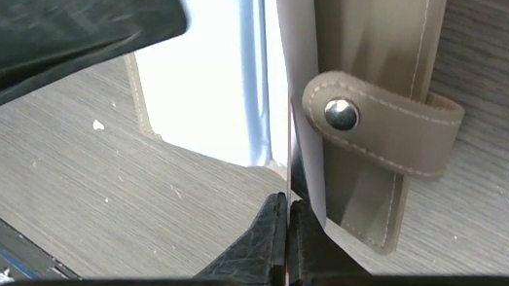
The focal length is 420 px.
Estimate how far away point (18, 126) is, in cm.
30.5
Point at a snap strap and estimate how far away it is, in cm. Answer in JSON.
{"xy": [377, 125], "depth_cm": 11.8}
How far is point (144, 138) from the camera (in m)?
0.24
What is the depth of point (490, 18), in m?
0.13
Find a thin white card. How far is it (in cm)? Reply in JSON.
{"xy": [298, 43], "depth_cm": 13.4}
